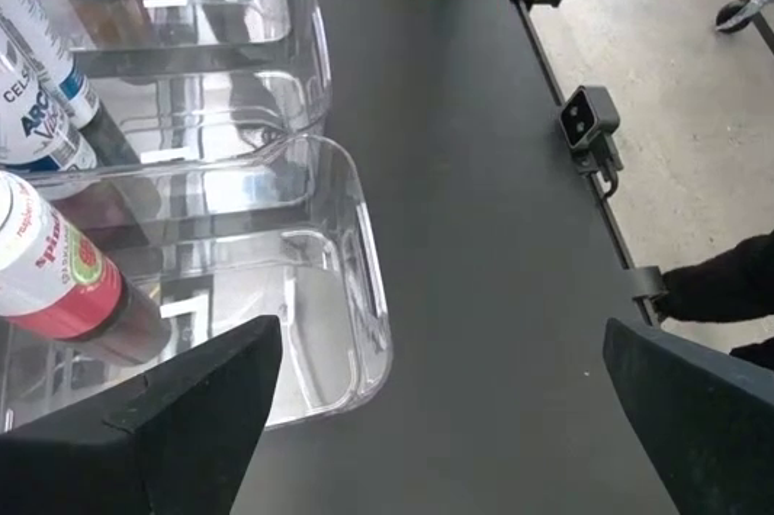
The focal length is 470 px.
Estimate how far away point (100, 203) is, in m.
0.312
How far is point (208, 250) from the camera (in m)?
0.357
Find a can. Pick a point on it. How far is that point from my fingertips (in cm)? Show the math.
Where the fingertips would meet: at (451, 341), depth ≈ 11.0 cm
Can: at (23, 269), depth ≈ 23.5 cm
Ahead = object depth - fingertip depth = 23.5 - 11.0 = 12.5 cm
Right of the fingertips ≈ -20.3 cm
Down from the fingertips ≈ -1.4 cm
Total distance = √(ahead² + right² + down²) = √(12.5² + (-20.3)² + (-1.4)²) = 23.9 cm
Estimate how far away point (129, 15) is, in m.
0.438
